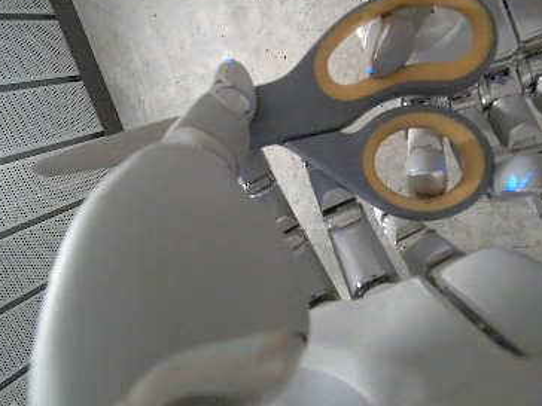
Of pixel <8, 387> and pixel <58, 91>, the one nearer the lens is pixel <8, 387>.
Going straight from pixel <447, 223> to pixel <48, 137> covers 1.32 m.
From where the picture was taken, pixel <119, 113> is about 1.36 m away.
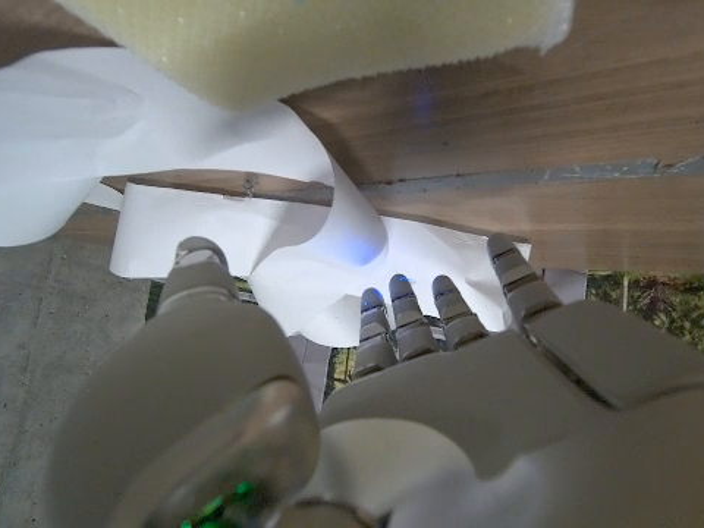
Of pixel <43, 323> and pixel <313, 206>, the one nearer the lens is pixel <313, 206>.
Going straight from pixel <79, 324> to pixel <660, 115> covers 0.89 m.
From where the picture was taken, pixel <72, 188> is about 0.19 m away.
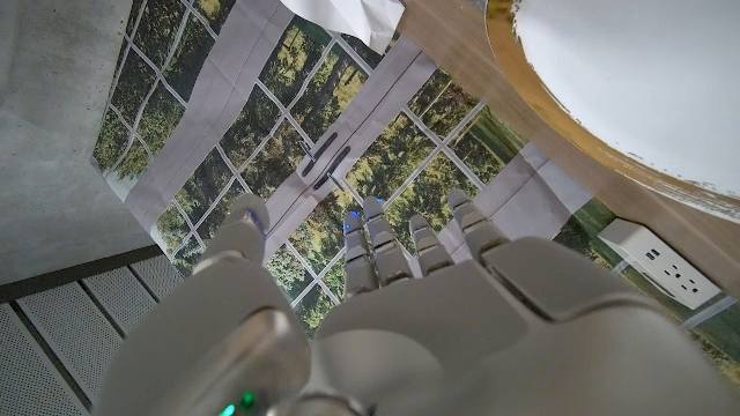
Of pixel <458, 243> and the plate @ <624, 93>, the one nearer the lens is the plate @ <624, 93>.
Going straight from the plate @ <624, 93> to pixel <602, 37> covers 0.05 m.
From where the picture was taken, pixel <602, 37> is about 0.18 m away.
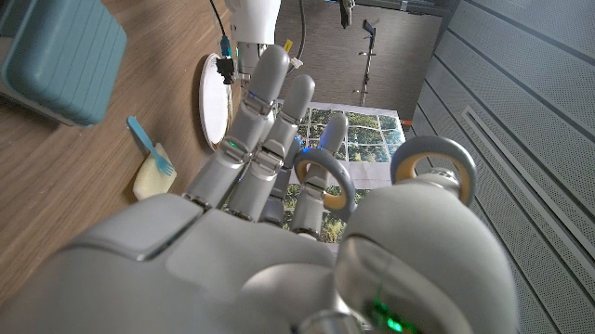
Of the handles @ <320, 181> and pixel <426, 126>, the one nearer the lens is the handles @ <320, 181>.
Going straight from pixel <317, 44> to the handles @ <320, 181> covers 2.11 m.
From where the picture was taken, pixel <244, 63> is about 0.35 m away.
